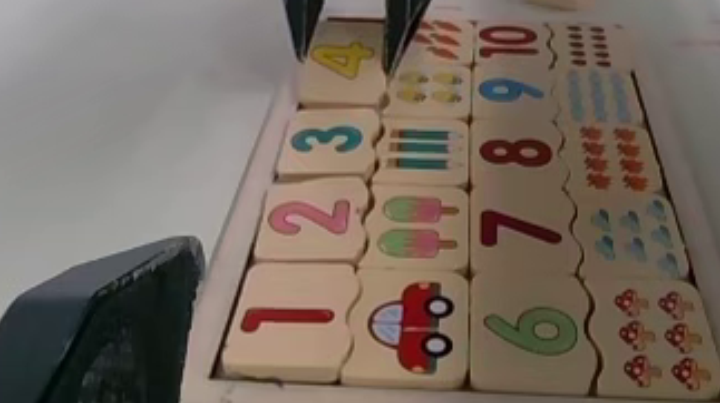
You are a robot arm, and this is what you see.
<question>If the picture stays fixed, which way must the frame move to put the puzzle board @ (469, 243) in the centre, left or right?</question>
<answer>Right</answer>
<question>If air were blown at the puzzle board @ (469, 243) from the photo's middle outward, which way would the puzzle board @ (469, 243) be pushed, left or right?</question>
<answer>Right</answer>
